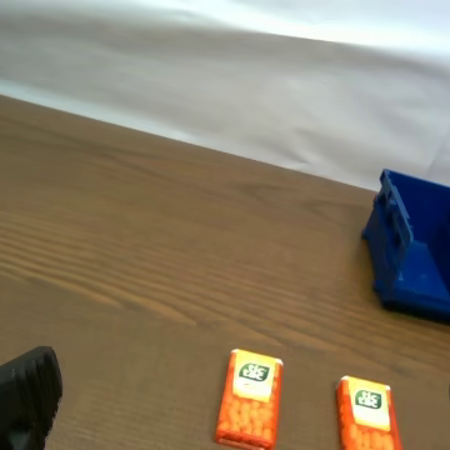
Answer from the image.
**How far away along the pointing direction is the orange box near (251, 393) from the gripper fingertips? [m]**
~0.122 m.

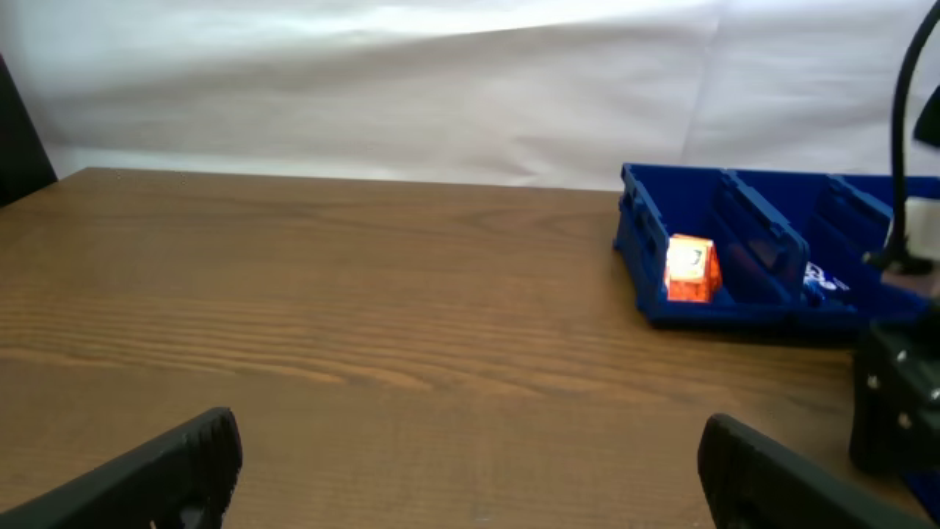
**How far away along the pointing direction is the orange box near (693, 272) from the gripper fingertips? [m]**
~0.271 m.

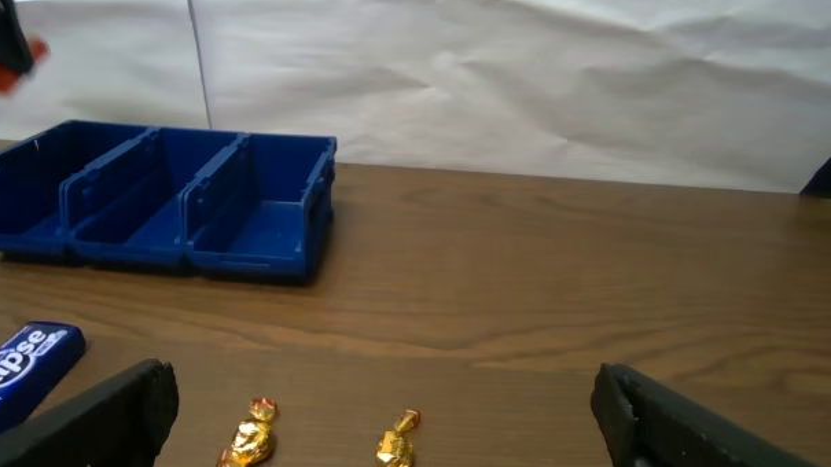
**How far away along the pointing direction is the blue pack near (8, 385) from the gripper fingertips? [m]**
~0.105 m.

